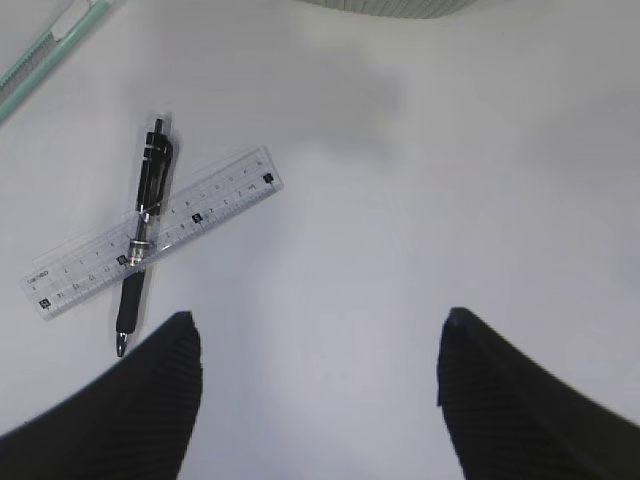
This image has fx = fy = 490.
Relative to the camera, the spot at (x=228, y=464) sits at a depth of 31.6cm.
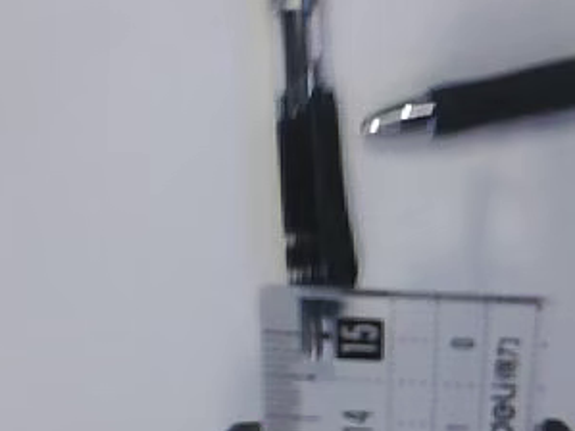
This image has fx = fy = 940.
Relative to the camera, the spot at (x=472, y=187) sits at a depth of 22.9cm.
